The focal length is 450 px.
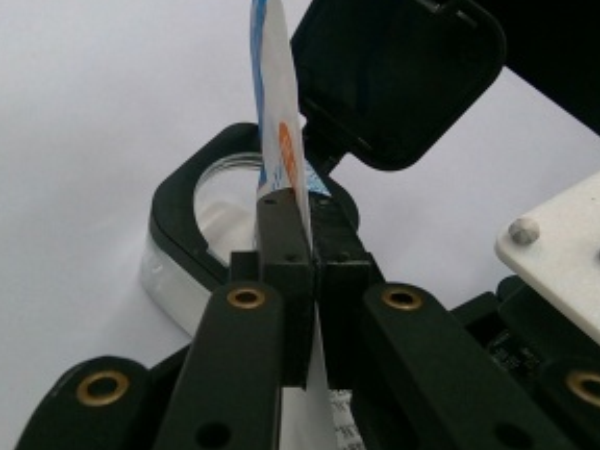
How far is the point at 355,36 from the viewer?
0.179 m

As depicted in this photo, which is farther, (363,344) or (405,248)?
(405,248)

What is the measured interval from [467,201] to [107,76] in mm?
271

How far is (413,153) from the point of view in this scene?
193mm

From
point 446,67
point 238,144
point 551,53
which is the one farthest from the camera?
point 551,53

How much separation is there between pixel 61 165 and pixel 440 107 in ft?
0.661

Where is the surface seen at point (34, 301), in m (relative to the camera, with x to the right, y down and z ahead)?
(-0.130, 0.037, 0.209)

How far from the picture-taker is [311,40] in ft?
0.611

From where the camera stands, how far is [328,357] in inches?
3.46

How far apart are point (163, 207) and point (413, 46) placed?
0.111 m

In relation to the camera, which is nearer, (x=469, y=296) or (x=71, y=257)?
(x=71, y=257)

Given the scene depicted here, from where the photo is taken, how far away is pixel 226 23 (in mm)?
347

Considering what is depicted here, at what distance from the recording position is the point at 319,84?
0.638 ft

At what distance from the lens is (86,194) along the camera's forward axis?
0.797 feet

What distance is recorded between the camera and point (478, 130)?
39.4 centimetres

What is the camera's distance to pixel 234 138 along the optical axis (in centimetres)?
19.5

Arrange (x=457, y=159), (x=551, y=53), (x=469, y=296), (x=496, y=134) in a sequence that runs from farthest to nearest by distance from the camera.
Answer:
(x=551, y=53) > (x=496, y=134) > (x=457, y=159) > (x=469, y=296)

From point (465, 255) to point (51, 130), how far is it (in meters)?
0.281

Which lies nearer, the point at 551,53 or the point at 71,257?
the point at 71,257

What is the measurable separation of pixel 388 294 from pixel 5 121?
0.260m

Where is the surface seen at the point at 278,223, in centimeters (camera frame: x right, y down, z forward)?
(-0.5, 0.0, 10.0)

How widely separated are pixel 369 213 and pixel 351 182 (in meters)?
0.026

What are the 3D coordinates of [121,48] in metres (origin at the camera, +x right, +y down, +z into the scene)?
(-0.123, -0.122, 0.300)
